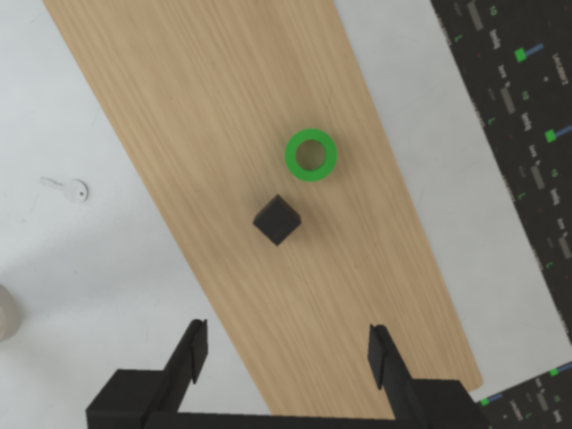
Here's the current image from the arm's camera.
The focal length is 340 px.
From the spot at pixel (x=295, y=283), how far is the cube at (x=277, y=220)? Measured in 3D, the distance from the spot at pixel (x=295, y=283) to the cube at (x=277, y=220) is 93 mm.
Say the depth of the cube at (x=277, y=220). The range from the camera to the cube at (x=277, y=220) is 346 mm.
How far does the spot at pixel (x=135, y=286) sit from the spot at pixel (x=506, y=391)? Straight-line distance, the spot at pixel (x=506, y=391) to the spot at pixel (x=135, y=286): 1499 mm.
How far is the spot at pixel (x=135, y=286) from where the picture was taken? Measured from the camera, the spot at pixel (x=135, y=286) is 402 mm away.
